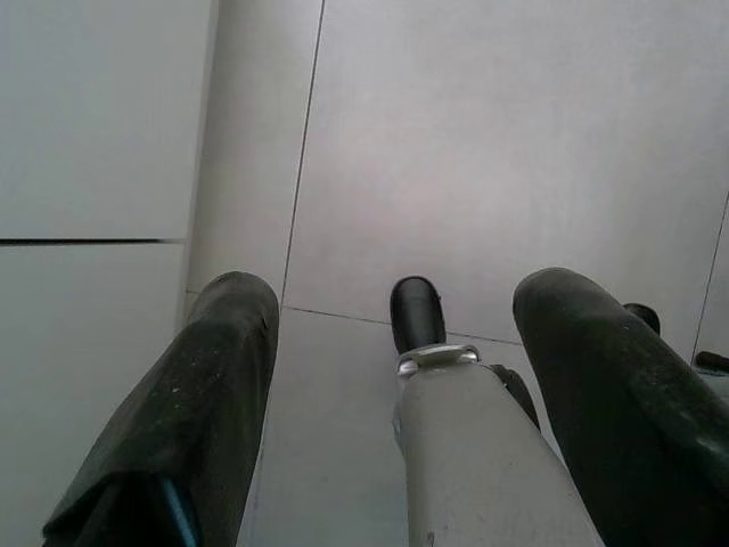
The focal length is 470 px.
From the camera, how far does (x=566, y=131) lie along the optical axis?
613 millimetres

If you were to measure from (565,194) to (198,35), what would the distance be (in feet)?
1.601

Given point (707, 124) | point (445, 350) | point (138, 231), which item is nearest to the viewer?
point (445, 350)

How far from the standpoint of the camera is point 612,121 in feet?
2.000

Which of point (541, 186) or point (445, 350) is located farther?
point (541, 186)

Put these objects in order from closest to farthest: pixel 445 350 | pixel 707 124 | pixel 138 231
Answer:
pixel 445 350 → pixel 138 231 → pixel 707 124

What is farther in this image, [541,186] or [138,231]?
[541,186]

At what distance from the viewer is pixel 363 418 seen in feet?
2.184

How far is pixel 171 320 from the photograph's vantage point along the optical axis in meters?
0.587

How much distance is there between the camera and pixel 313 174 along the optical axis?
2.071 ft

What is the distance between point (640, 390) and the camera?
0.063 meters

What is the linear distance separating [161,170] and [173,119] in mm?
56

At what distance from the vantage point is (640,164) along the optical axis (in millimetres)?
613

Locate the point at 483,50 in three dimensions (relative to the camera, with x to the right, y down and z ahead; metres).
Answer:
(0.151, -0.292, 0.606)

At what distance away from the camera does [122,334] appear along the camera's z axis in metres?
0.483

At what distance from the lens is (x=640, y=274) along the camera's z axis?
62.9 cm

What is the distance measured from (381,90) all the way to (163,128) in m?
0.284

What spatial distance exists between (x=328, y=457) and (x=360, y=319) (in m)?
0.206

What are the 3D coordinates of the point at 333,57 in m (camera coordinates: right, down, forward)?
(-0.046, -0.286, 0.615)

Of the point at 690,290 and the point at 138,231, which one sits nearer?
the point at 138,231

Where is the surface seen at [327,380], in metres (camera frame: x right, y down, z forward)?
(-0.058, 0.151, 0.665)

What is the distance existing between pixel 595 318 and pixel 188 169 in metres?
0.544

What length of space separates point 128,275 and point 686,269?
689 millimetres
